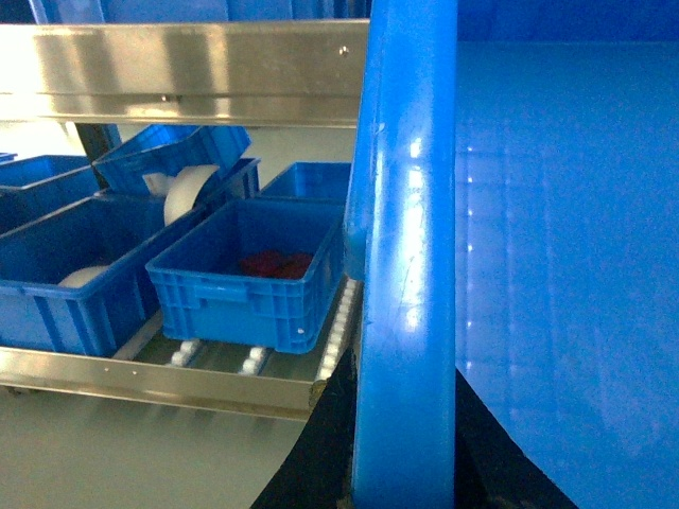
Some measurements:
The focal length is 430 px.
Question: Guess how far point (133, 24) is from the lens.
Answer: 45.8 centimeters

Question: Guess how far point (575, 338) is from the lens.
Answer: 21.9 centimeters

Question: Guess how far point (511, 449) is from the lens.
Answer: 7.1 centimeters

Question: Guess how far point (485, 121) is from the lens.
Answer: 25.9 centimeters

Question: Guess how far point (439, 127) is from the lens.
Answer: 8.3 centimeters

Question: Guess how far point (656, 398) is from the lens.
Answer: 21.4 centimeters

